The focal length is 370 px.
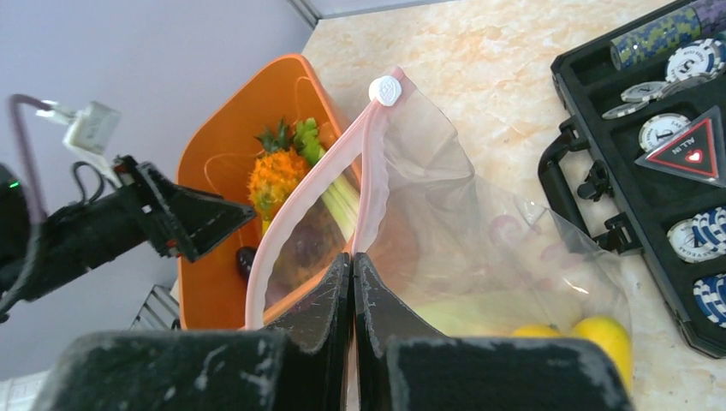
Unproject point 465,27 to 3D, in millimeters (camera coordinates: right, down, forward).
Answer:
(169, -298, 608)

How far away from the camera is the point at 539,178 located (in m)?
0.426

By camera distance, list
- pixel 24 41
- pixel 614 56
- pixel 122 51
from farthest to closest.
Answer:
1. pixel 122 51
2. pixel 24 41
3. pixel 614 56

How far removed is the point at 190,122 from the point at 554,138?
683mm

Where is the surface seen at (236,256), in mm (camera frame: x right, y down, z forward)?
(-182, 69, 531)

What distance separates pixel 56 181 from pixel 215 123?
0.307m

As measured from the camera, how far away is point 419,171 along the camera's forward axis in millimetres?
219

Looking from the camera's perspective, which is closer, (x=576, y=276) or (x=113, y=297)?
(x=576, y=276)

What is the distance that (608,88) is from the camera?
1.275 feet

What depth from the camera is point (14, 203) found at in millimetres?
273

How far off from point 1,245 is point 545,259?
45.8 cm

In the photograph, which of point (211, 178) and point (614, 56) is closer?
point (614, 56)

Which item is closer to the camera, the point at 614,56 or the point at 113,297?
the point at 614,56

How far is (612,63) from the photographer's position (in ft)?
1.362

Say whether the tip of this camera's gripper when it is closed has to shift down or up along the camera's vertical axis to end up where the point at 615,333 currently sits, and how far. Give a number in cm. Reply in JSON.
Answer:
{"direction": "down", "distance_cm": 8.2}

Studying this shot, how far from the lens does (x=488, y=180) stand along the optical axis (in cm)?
47.1

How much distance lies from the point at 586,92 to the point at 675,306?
0.230 meters

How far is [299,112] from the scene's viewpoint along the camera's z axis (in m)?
0.631

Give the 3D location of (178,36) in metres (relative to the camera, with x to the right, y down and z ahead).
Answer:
(-0.360, -0.335, 0.715)

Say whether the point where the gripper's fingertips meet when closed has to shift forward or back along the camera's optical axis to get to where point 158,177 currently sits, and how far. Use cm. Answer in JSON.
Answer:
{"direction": "forward", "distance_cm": 17.7}

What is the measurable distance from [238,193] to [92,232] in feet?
1.071

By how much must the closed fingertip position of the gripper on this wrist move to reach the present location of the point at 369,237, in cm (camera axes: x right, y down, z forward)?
(0.7, -0.8, 0.6)

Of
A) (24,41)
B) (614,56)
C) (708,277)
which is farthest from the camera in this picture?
(24,41)

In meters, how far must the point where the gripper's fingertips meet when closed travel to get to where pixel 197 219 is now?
0.261

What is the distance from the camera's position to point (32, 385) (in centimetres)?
43.2

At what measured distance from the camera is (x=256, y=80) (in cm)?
56.9

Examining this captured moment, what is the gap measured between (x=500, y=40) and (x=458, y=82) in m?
0.087
